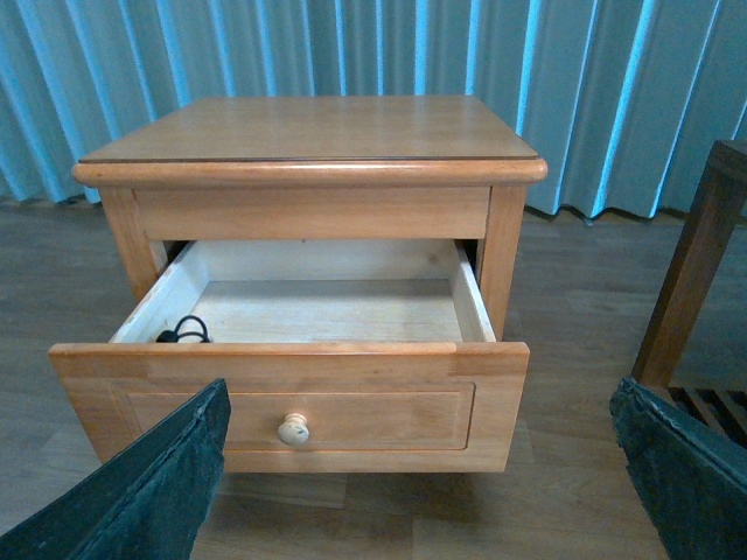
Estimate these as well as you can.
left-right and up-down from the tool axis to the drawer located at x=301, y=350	left 2.5 in and down 5.9 in
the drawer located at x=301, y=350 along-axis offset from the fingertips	8.1 in
